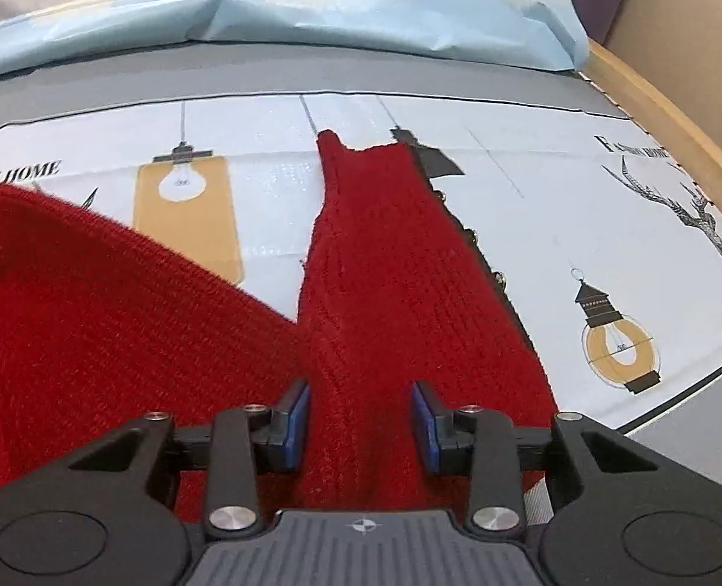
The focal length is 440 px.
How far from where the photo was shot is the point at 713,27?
568mm

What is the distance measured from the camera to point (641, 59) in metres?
0.781

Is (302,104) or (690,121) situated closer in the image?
(302,104)

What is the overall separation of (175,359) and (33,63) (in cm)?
42.2

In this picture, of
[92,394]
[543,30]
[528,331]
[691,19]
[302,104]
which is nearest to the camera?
[92,394]

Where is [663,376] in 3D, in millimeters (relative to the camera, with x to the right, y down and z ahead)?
(188, 54, 229)

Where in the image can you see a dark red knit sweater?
(41, 332)

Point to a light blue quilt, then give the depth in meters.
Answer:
[369, 15], 0.456 meters

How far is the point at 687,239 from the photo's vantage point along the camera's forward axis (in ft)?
1.101

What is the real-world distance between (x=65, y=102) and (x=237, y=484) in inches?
14.89

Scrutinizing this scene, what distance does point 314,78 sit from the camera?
0.372 m

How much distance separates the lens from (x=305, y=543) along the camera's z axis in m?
0.053

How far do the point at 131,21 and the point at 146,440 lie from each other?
0.454 meters

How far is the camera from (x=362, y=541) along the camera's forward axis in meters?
0.054

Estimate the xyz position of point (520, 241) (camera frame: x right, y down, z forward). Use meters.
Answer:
(0.105, -0.033, 0.278)

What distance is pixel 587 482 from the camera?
62 millimetres

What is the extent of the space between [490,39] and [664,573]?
0.591 metres

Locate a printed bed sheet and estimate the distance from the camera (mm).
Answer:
(638, 217), 335 mm

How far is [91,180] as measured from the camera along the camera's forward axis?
0.798 ft
